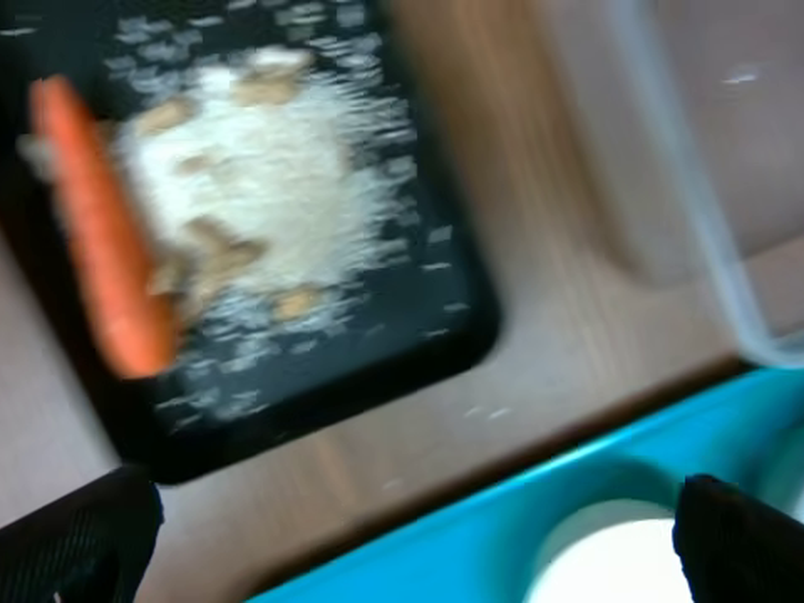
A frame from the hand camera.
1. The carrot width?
Approximately 30 mm
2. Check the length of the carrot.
Approximately 137 mm
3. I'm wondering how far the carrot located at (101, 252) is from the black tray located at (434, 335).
Approximately 155 mm
